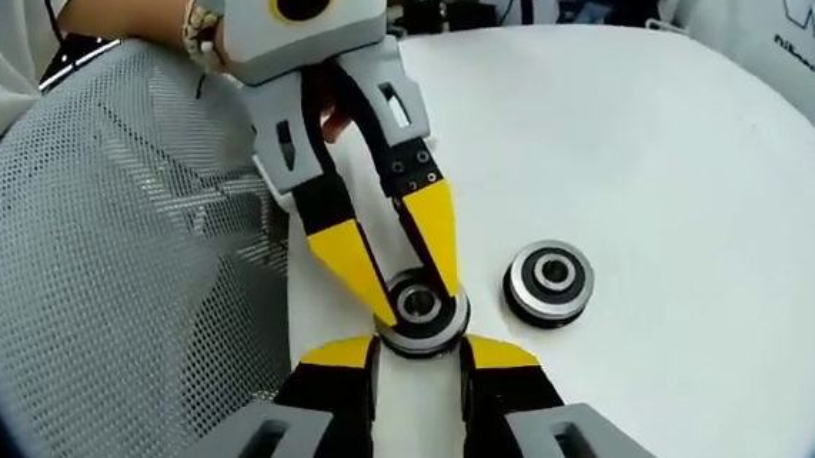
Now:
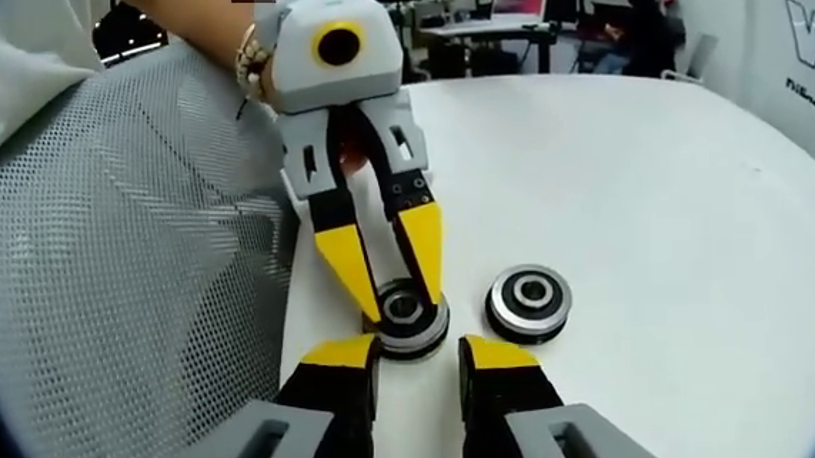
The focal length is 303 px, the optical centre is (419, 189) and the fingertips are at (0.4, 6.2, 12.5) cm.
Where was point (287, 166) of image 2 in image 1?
[260, 151]
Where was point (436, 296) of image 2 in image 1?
[453, 287]
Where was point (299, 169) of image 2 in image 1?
[274, 153]
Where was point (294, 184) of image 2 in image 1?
[272, 175]
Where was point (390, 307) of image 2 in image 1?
[404, 305]
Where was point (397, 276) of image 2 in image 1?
[407, 266]
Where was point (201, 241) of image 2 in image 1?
[187, 239]
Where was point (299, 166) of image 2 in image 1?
[273, 149]
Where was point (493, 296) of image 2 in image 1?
[512, 278]
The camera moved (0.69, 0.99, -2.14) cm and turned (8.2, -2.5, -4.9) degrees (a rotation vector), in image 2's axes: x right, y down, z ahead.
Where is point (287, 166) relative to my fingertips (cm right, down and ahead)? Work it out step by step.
Match in image 1: (260, 151)
Lens distortion: too large to triangulate
Estimated depth ~ 14.9 cm
Right of the camera ~ -7.0 cm
Down from the camera ~ -1.2 cm
From the fingertips = (right, down, depth) - fingertips = (-7.0, -1.2, 14.9) - (0.4, 6.2, 12.5) = (-7.4, -7.4, 2.4) cm
Would closing now pinch that exact spot? no
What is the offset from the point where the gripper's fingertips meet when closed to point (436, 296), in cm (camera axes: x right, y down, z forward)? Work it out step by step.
Match in image 1: (453, 287)
Lens distortion: small
Corrected for the turn = (453, 287) rotated by (-8.2, 2.5, 4.9) degrees = (458, 342)
Parallax in y = 342 - 296 = 46 px
Pixels from centre = 342 - 189 = 153 px
Depth = (focal length * move down - pixels from centre * move ahead) / parallax = (303 * 0.99 - 153 * (-2.14)) / 46 = (299.97 - (-327.42)) / 46 = 627.39 / 46 = 13.6 cm
Right of the camera ~ 0.8 cm
Down from the camera ~ 5.0 cm
From the fingertips = (right, down, depth) - fingertips = (0.8, 5.0, 13.6) - (0.4, 6.2, 12.5) = (0.4, -1.2, 1.1) cm
Would closing now pinch that exact spot? maybe
